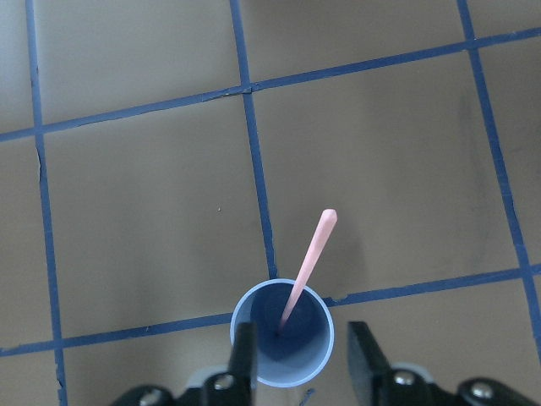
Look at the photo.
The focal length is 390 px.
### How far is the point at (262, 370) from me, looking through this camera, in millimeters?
roughly 306 millimeters

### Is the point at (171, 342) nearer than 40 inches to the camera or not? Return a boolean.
true

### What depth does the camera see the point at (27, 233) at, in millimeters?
roughly 431 millimeters

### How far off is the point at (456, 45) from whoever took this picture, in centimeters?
roughly 41.0 centimeters

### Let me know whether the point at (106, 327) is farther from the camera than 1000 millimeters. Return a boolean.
false

